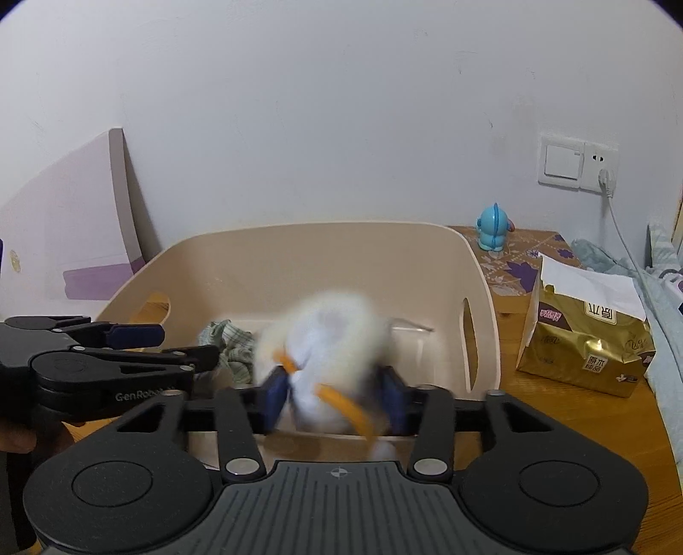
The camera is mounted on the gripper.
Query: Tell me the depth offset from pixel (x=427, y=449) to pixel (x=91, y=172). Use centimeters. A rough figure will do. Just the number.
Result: 43
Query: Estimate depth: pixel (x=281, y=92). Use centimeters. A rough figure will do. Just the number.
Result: 43
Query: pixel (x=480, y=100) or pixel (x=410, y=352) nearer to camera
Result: pixel (x=410, y=352)
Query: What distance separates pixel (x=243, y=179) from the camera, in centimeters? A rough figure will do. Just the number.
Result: 54
